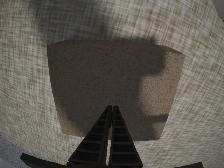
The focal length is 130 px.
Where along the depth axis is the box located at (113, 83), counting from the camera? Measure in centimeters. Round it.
About 13 centimeters.
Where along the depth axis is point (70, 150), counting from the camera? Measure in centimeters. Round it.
About 29 centimeters.
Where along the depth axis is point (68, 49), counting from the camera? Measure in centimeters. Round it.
About 12 centimeters.
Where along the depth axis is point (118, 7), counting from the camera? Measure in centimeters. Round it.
About 15 centimeters.
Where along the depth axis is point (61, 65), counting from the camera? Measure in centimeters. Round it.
About 13 centimeters.
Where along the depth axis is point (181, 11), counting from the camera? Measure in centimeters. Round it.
About 14 centimeters.
